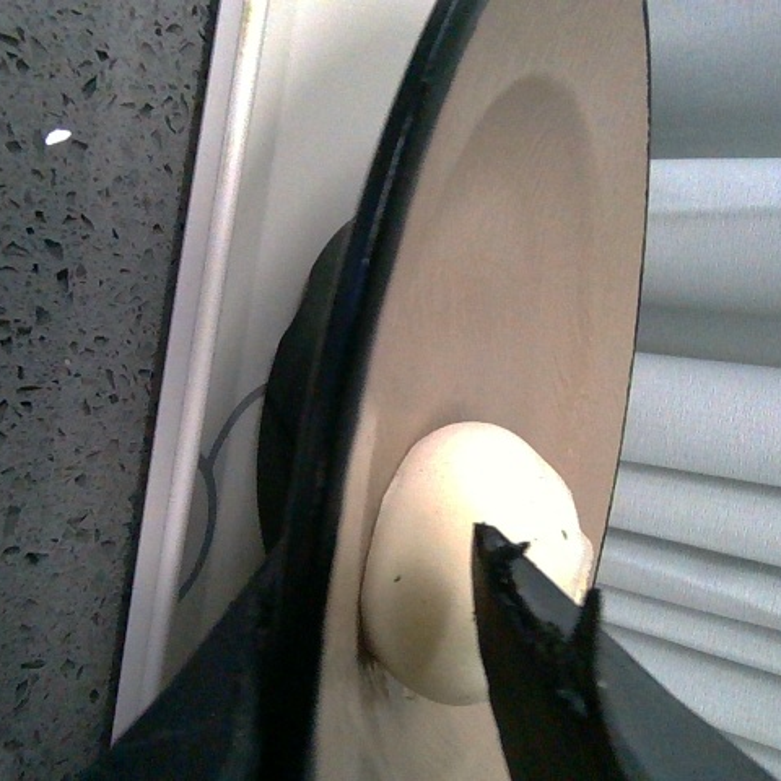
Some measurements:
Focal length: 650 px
Question: Determine if the end effector, advanced 3 centimeters along its pointing direction, would still be short of the cream-white bun seen at x=449, y=555.
Answer: no

Question: Work out how much the end effector should move sideways and vertically to point at the cream-white bun seen at x=449, y=555. [cm] Number only. Use signs: + is right and down.
Answer: (1.5, 1.8)

